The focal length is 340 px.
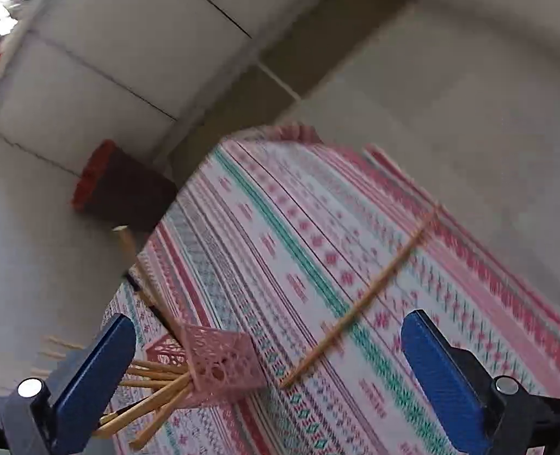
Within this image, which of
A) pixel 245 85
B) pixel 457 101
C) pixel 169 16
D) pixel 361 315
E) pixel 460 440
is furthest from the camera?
pixel 245 85

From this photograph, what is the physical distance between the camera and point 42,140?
0.95 m

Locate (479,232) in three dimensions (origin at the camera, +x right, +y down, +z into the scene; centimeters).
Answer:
(32.9, 0.9, 48.5)

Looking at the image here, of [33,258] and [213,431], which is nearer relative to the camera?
[213,431]

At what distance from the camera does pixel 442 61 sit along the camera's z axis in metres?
0.63

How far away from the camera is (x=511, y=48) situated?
520mm

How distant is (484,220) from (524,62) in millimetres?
367

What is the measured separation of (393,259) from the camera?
300 mm

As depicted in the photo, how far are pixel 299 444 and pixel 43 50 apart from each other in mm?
1176

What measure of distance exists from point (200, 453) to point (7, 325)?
0.56 m

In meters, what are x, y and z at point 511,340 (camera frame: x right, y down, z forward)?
(0.182, 0.089, 0.206)

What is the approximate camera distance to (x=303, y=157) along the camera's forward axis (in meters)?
0.43

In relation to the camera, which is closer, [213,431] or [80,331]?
[213,431]

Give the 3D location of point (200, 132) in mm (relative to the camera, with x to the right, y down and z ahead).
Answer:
(-290, -346, 1167)

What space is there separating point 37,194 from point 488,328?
1.18m

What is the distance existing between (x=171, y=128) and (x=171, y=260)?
80.3 centimetres

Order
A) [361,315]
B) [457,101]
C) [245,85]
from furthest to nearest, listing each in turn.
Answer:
[245,85]
[457,101]
[361,315]

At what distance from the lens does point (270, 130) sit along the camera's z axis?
0.56 m

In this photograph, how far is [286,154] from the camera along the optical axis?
44.6 centimetres

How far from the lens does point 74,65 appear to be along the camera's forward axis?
0.83 meters

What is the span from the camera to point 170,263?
0.52 m

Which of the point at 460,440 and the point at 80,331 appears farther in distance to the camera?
the point at 80,331

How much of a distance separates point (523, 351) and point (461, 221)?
1.160 ft
